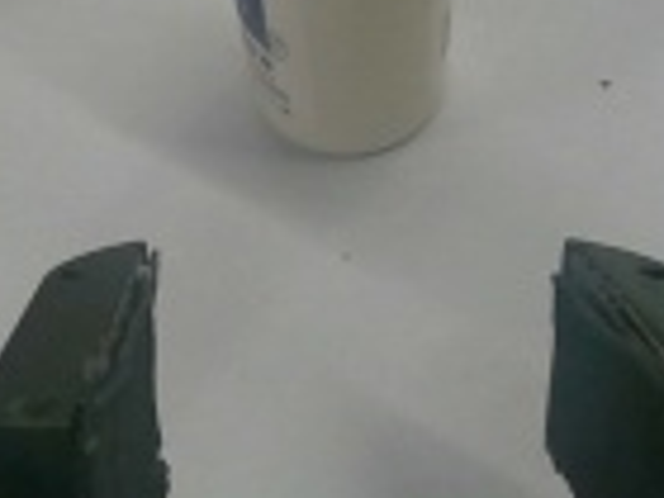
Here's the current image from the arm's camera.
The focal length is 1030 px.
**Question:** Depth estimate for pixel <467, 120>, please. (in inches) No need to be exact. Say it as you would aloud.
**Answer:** Seven inches.

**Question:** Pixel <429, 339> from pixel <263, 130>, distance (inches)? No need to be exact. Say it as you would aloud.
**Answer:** Two inches.

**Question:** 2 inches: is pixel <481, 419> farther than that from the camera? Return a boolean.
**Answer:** True

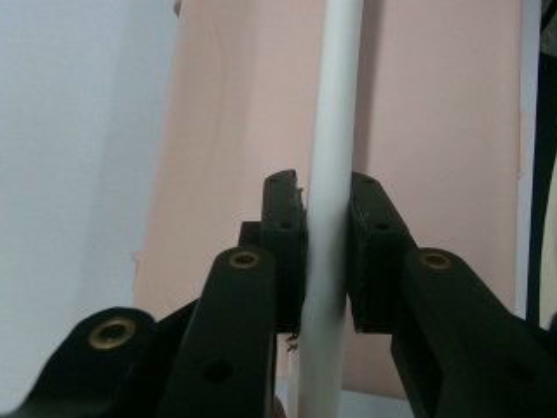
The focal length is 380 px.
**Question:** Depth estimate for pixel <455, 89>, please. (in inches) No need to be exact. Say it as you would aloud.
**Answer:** Six inches.

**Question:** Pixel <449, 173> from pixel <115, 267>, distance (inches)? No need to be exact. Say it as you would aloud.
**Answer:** Eleven inches.

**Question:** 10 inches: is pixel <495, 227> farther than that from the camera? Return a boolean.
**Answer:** False

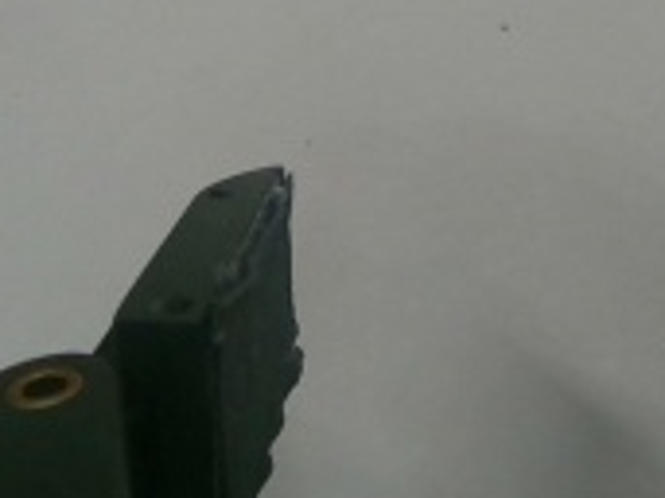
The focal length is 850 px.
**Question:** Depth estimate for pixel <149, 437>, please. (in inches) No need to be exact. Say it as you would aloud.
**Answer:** Three inches.

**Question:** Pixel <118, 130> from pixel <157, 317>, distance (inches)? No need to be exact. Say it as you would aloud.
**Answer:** Four inches.

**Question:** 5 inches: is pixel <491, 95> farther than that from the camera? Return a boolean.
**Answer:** True

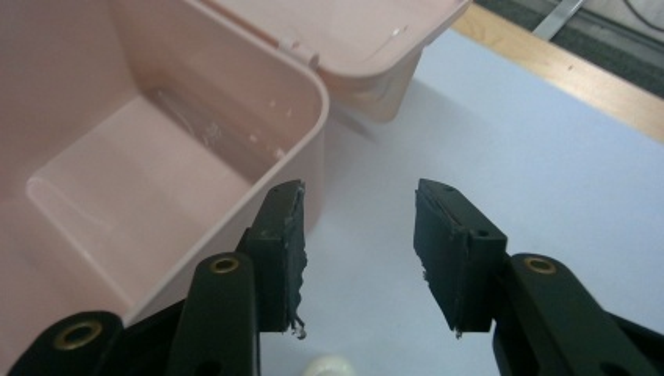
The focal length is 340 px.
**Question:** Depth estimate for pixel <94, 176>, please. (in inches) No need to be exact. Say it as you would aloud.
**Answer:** Eleven inches.

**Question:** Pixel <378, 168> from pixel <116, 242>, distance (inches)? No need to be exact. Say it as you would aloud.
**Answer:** Eight inches.

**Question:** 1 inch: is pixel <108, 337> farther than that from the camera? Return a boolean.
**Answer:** True

